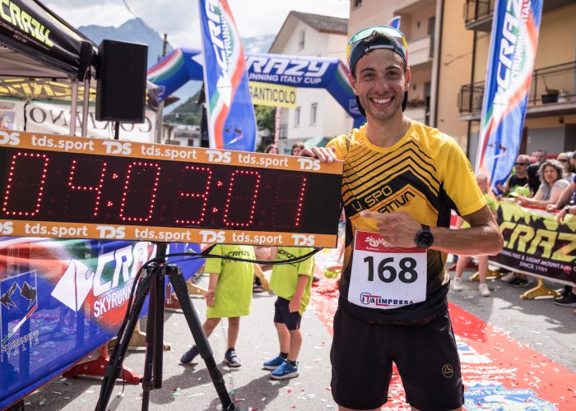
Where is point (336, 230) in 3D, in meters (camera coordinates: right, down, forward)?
(0.24, 0.13, 2.53)

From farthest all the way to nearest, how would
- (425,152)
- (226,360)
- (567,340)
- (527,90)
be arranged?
(527,90)
(567,340)
(226,360)
(425,152)

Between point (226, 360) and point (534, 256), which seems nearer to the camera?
point (226, 360)

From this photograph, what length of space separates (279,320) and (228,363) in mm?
635

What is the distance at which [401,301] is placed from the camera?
233 cm

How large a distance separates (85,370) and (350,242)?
295 centimetres

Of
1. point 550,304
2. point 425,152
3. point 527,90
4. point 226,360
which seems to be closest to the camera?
point 425,152

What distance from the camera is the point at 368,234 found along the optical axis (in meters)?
2.39

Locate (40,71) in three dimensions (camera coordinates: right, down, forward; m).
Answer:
(-3.33, -1.80, 6.79)

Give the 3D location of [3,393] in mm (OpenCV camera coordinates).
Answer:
(-1677, 1109, 2977)

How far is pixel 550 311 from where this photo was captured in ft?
23.0

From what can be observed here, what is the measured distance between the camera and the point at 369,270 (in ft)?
7.84

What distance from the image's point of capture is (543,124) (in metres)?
19.3

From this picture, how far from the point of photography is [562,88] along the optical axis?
61.1ft

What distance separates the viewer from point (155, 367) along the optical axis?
8.77 feet

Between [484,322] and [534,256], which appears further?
[534,256]

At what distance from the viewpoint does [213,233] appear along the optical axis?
247 cm

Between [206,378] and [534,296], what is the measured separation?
221 inches

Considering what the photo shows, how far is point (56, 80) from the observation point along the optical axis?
23.4 feet

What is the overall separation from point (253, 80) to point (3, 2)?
376 inches

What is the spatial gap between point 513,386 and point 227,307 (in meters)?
2.59

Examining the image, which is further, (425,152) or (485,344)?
(485,344)

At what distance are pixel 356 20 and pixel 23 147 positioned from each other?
107 feet
